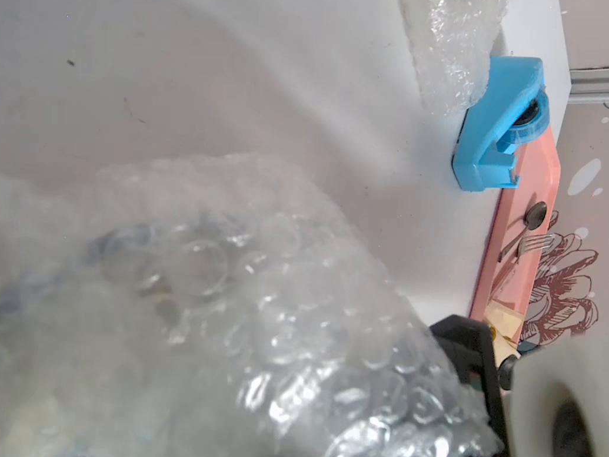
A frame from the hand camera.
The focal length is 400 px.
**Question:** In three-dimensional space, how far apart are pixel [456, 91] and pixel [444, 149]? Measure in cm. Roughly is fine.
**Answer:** 7 centimeters

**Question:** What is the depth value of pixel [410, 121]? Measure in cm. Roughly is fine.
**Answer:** 26 centimeters

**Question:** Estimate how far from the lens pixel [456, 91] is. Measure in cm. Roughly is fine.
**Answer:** 25 centimeters

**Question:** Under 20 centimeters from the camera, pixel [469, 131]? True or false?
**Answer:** false

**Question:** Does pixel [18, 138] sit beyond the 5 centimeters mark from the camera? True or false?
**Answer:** true

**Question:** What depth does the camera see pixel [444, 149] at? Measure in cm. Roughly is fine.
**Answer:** 31 centimeters

